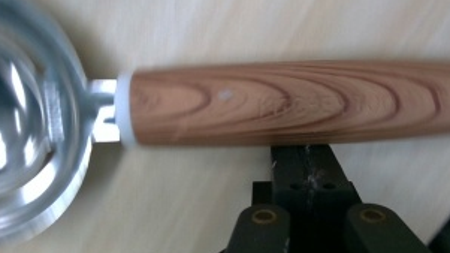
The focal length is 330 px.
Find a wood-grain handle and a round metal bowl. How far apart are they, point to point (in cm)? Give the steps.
Wood-grain handle: at (329, 104), depth ≈ 11.8 cm
Round metal bowl: at (8, 111), depth ≈ 11.6 cm
Offset in the image plane ≈ 11.6 cm
Depth offset = 11.8 - 11.6 = 0.2 cm
Total distance = √(offset in the image plane² + depth offset²) = √(11.6² + 0.2²) = 11.6 cm
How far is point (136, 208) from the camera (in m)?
0.16
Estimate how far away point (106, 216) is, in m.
0.16
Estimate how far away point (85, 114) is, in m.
0.13
